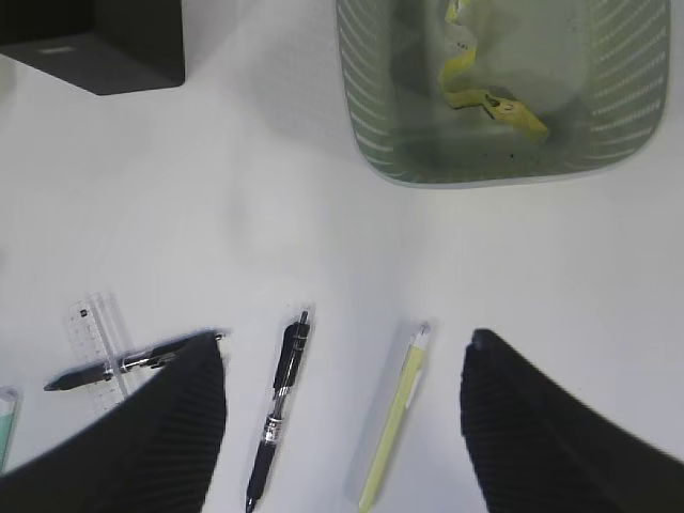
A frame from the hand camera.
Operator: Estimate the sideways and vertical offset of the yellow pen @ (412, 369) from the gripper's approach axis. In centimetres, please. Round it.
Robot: 5 to the right / 14 down
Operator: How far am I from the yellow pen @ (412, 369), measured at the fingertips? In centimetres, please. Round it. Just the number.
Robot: 23
